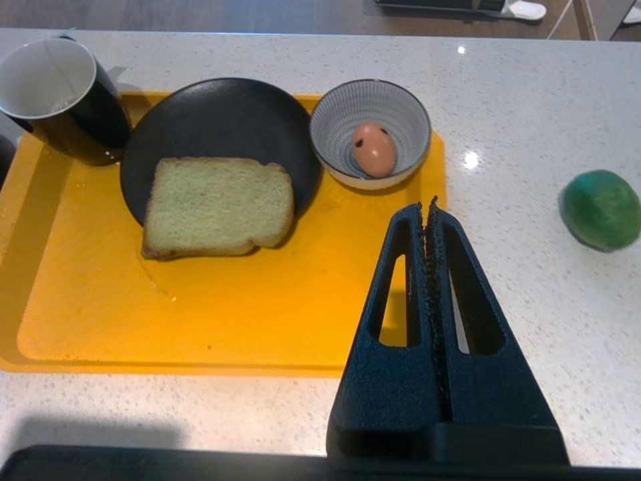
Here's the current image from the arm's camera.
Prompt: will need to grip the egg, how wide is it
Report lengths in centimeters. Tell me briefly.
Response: The egg has a width of 4.2 centimetres.

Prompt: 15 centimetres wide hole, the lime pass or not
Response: yep

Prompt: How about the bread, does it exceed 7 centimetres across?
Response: yep

